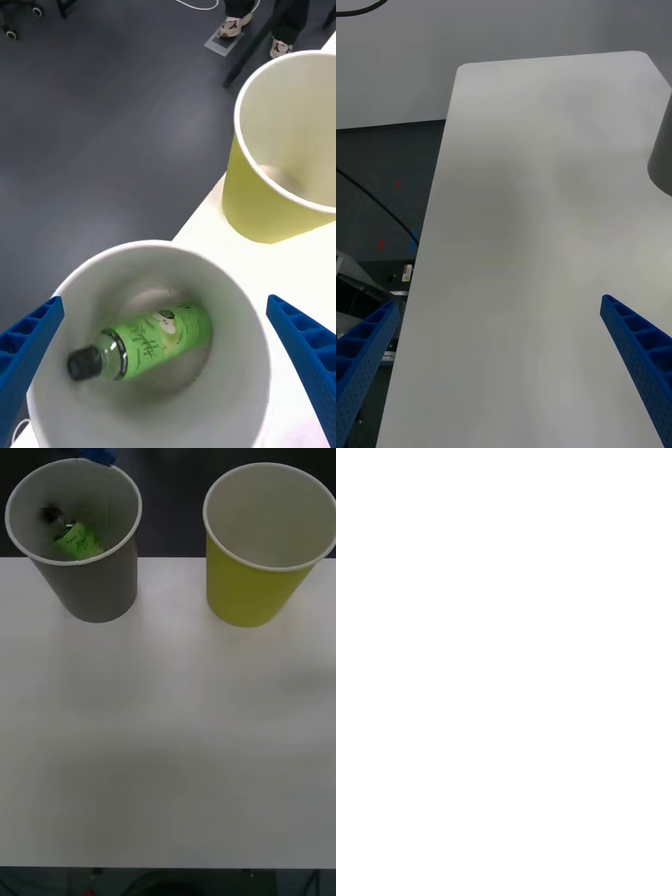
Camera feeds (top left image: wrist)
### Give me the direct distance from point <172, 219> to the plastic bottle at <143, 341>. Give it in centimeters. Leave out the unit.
97.0

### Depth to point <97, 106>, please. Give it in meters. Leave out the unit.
1.488

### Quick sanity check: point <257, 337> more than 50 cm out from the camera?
No

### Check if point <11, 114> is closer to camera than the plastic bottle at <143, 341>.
No

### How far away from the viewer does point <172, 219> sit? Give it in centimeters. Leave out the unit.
129.8

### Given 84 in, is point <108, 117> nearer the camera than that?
Yes

